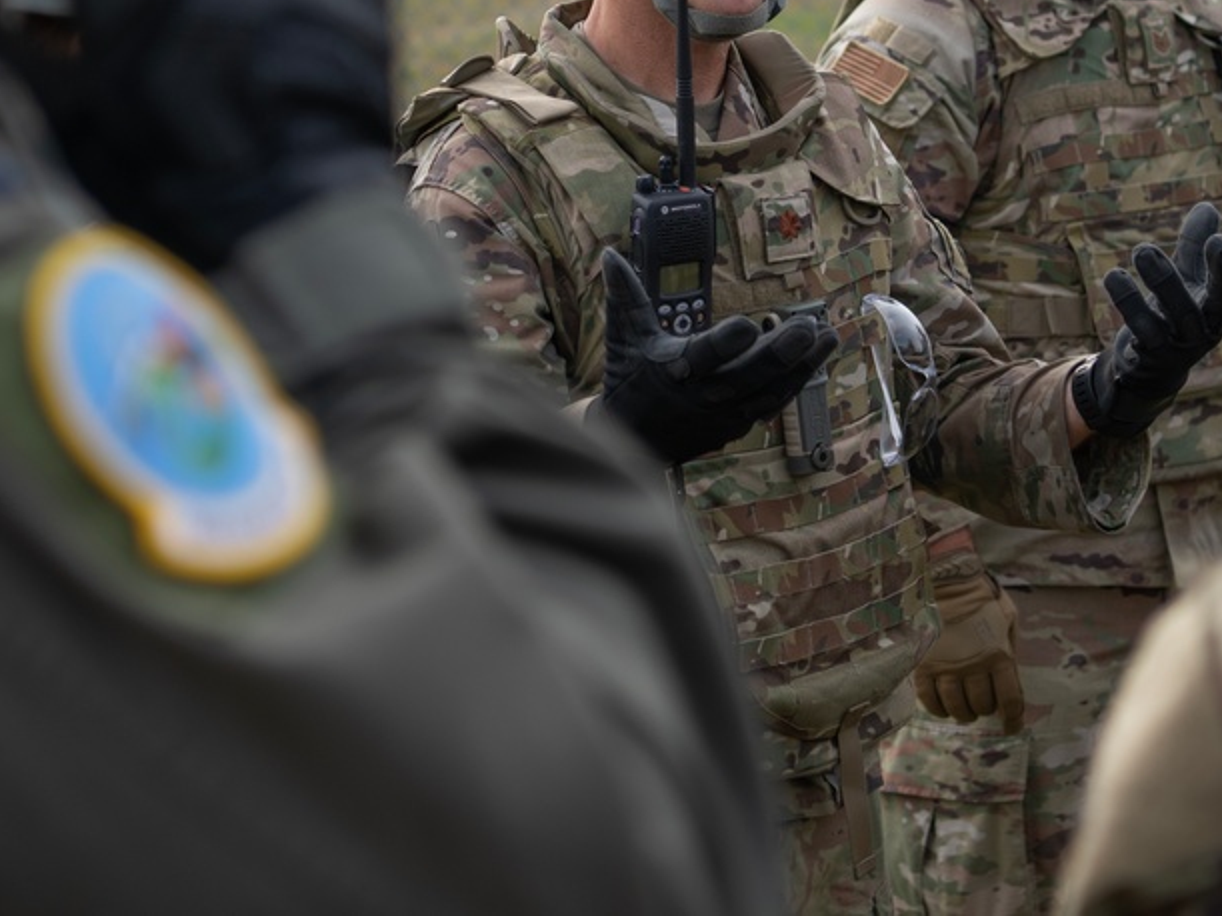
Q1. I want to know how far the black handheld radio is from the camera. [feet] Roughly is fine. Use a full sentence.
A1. The camera is separated from the black handheld radio by 8 ft.

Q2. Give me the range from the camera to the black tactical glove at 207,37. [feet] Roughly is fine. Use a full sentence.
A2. The distance between the camera and the black tactical glove at 207,37 comes out to 5 ft.

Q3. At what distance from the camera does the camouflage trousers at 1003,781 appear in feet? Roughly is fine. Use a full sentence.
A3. The distance from the camera to the camouflage trousers at 1003,781 is 10 ft.

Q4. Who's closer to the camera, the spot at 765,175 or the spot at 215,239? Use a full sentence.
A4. The spot at 765,175 and the spot at 215,239 differ in depth, and the closer of them is the spot at 215,239.

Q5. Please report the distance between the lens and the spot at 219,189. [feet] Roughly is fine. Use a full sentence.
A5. The camera sees the spot at 219,189 at a depth of 5 ft.

